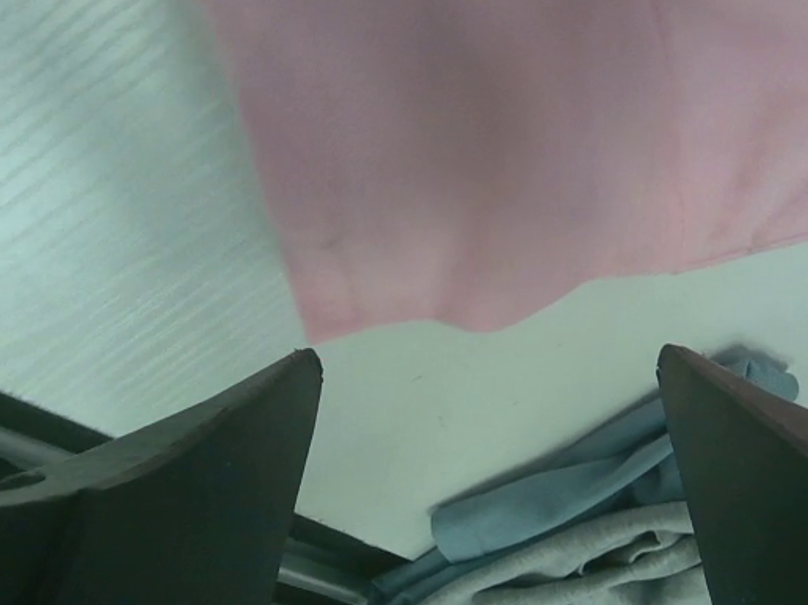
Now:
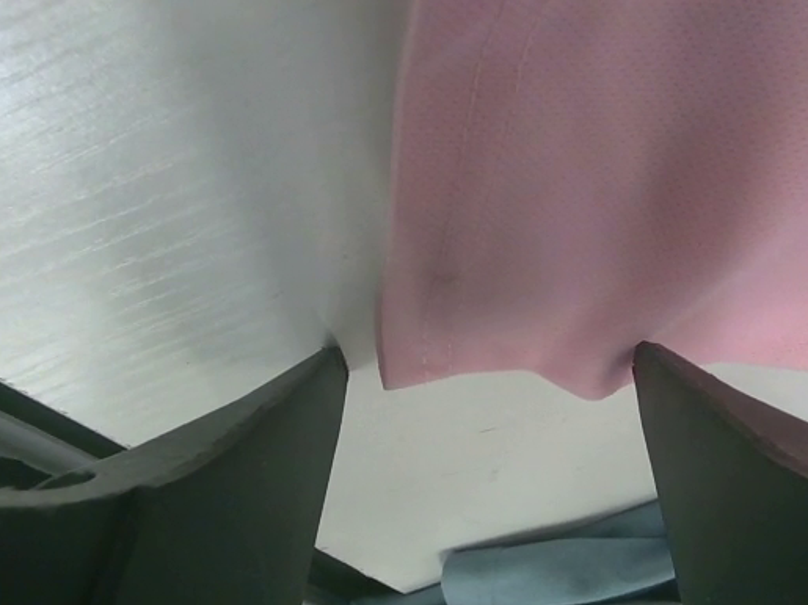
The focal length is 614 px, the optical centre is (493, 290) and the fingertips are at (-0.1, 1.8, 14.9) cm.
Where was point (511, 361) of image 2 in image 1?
[410, 312]
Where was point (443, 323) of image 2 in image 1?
[341, 284]
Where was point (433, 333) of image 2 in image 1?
[335, 293]
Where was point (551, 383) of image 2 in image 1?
[451, 326]
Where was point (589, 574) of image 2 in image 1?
[552, 500]
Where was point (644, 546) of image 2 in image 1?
[596, 466]
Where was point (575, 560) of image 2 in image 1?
[539, 490]
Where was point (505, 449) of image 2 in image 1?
[441, 394]
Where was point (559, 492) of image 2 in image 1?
[507, 431]
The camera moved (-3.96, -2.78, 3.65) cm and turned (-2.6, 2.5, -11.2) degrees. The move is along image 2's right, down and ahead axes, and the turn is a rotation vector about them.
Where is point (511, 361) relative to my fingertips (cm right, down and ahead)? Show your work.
Same point in image 1: (410, 312)
Lens distortion: small
With the camera's turn undone = (410, 312) rotated by (2.6, -2.5, 11.2) degrees = (383, 265)
Parallax in x = 383 - 511 = -128 px
Pixels from centre = 383 - 493 = -110 px
Depth = (focal length × move right - pixels from centre × move ahead) / parallax = (614 × (-3.96) - (-110) × 3.65) / (-128) = (-2431.44 - (-401.5)) / (-128) = -2029.94 / (-128) = 15.9 cm
Right of the camera = (x - centre x) × depth / focal length = (511 - 493) × 15.9 / 614 = 0.5 cm
Down from the camera = (y - centre y) × depth / focal length = (361 - 290) × 15.9 / 614 = 1.8 cm
Offset = (right, down, depth) - fingertips = (0.5, 1.8, 15.9) - (-0.1, 1.8, 14.9) = (0.6, 0.0, 1.0) cm
Is that point where the fingertips would close? maybe
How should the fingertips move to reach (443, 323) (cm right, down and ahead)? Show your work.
Same point in image 1: (341, 284)
Lens distortion: small
With the camera's turn undone = (341, 284) rotated by (2.6, -2.5, 11.2) degrees = (319, 224)
Parallax in x = 319 - 443 = -124 px
Pixels from centre = 319 - 493 = -174 px
Depth = (focal length × move right - pixels from centre × move ahead) / parallax = (614 × (-3.96) - (-174) × 3.65) / (-124) = (-2431.44 - (-635.1)) / (-124) = -1796.34 / (-124) = 14.5 cm
Right of the camera = (x - centre x) × depth / focal length = (443 - 493) × 14.5 / 614 = -1.2 cm
Down from the camera = (y - centre y) × depth / focal length = (323 - 290) × 14.5 / 614 = 0.8 cm
Offset = (right, down, depth) - fingertips = (-1.2, 0.8, 14.5) - (-0.1, 1.8, 14.9) = (-1.1, -1.0, -0.4) cm
Is that point where the fingertips would close? yes
